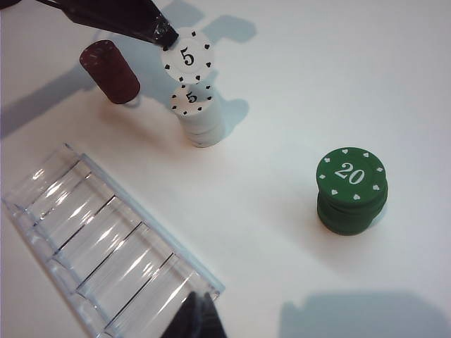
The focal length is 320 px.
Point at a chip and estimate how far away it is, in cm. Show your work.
Position in the image: (187, 61)
Edge pixels: (172, 78), (205, 36)
Apparent span = √((205 - 172)² + (78 - 36)²) = 53 px
Real span ≈ 3.9 cm
Distance = focal length × real span / apparent span = 320 × 3.9 / 53 = 23.5 cm
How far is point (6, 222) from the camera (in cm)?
30.9
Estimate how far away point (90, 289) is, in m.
0.255
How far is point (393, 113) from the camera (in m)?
0.272
